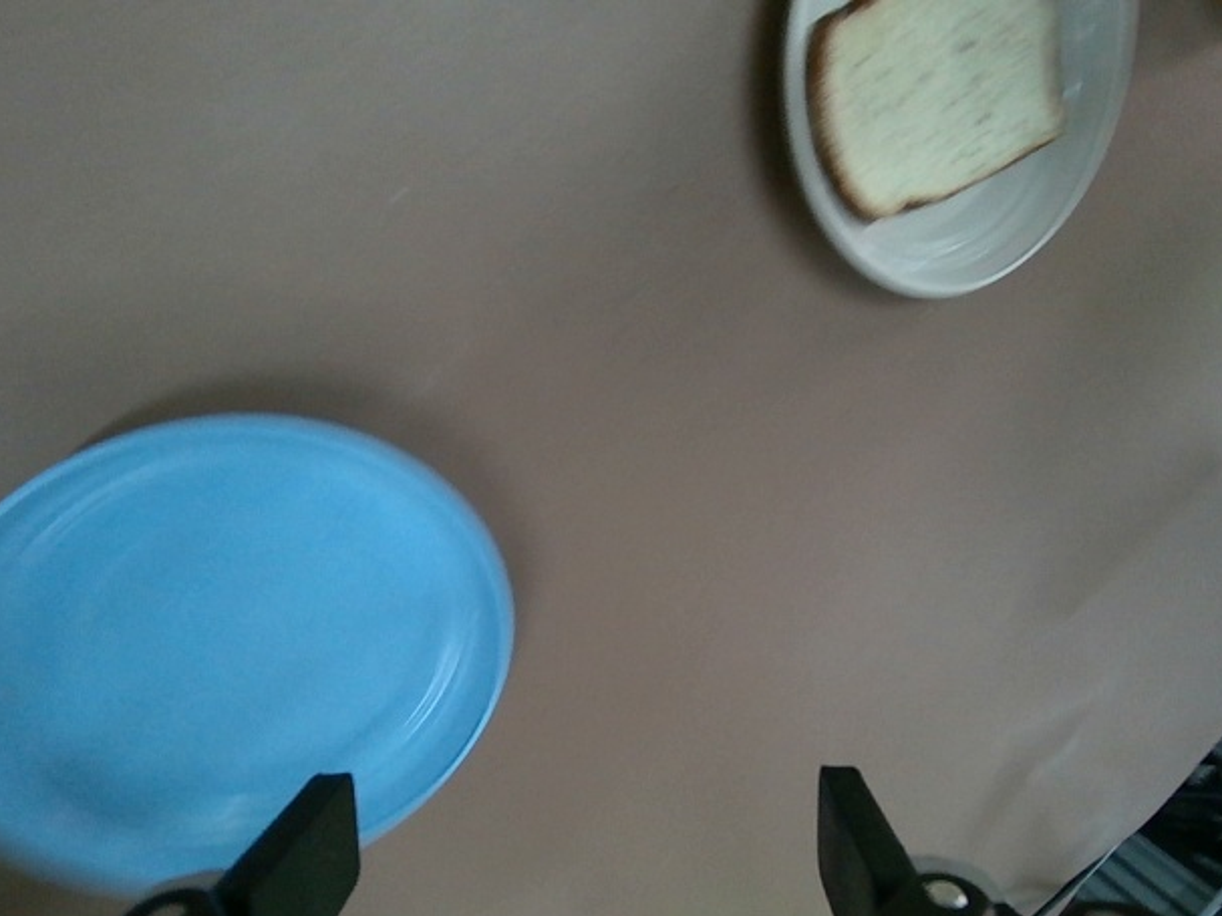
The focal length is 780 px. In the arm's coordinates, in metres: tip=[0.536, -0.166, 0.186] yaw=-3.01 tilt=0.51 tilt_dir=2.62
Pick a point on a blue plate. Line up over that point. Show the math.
Blue plate: at (212, 647)
Spot straight below the gripper: (437, 496)
Error right in the picture ≈ -0.093 m
Error up in the picture ≈ -0.048 m
Picture right, in the arm's axes = (cos(yaw), sin(yaw)) = (cos(-3.01), sin(-3.01)) = (-0.991, -0.131)
Picture up, in the arm's axes = (-sin(yaw), cos(yaw)) = (0.131, -0.991)
Move = error right * picture right + error up * picture up = -0.093 * (-0.991, -0.131) + (-0.048) * (0.131, -0.991) = (0.086, 0.060) m
Target = tip + move = (0.536, -0.166) + (0.086, 0.060) = (0.622, -0.106) m
Length of the move = sqrt(0.086^2 + 0.060^2) = 0.105 m
Lined up before the move (within 0.02 m)? 0.105 >= 0.02, so no
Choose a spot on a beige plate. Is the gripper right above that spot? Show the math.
Beige plate: at (959, 232)
Spot straight below the gripper: (437, 496)
Error right in the picture ≈ 0.275 m
Error up in the picture ≈ 0.091 m
Picture right, in the arm's axes = (cos(yaw), sin(yaw)) = (cos(-3.01), sin(-3.01)) = (-0.991, -0.131)
Picture up, in the arm's axes = (-sin(yaw), cos(yaw)) = (0.131, -0.991)
Move = error right * picture right + error up * picture up = 0.275 * (-0.991, -0.131) + 0.091 * (0.131, -0.991) = (-0.261, -0.126) m
Target = tip + move = (0.536, -0.166) + (-0.261, -0.126) = (0.275, -0.292) m
Length of the move = sqrt((-0.261)^2 + (-0.126)^2) = 0.290 m
Lined up (within 0.02 m)? 0.290 >= 0.02, so no
